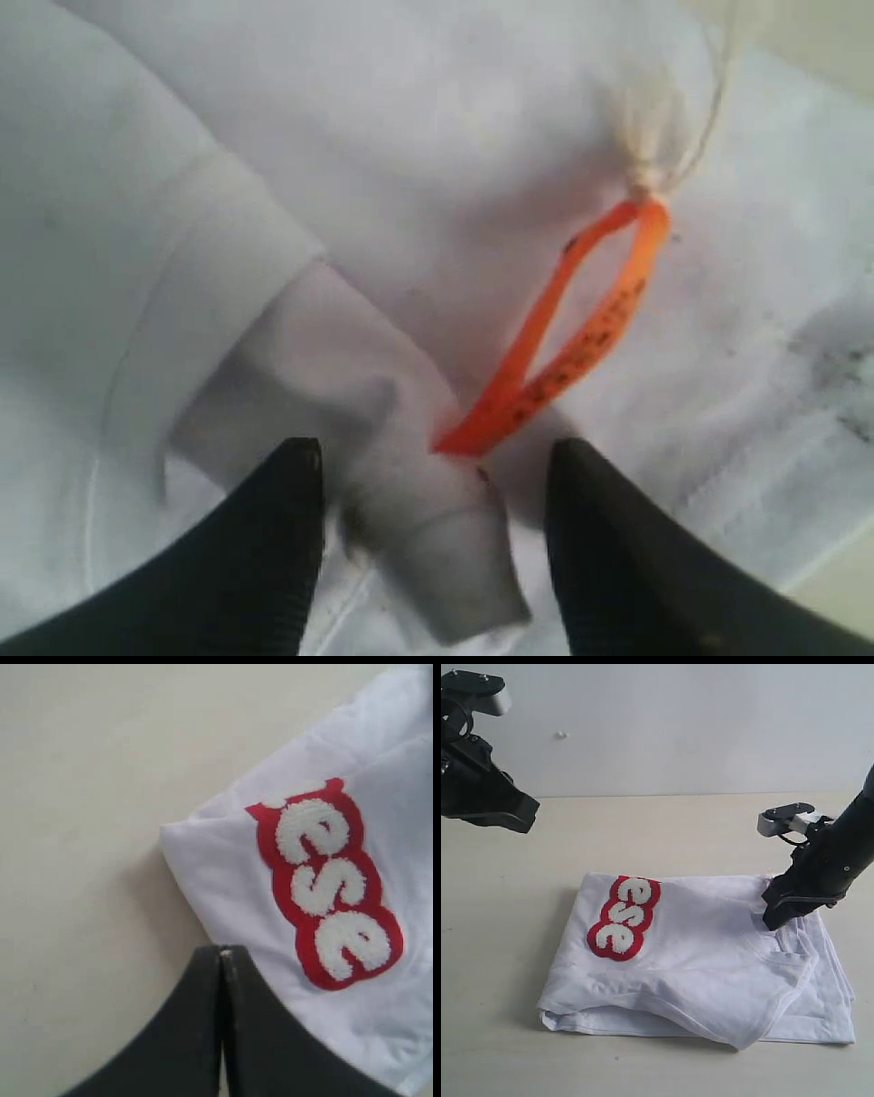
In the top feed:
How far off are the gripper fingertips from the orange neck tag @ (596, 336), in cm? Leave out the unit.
4
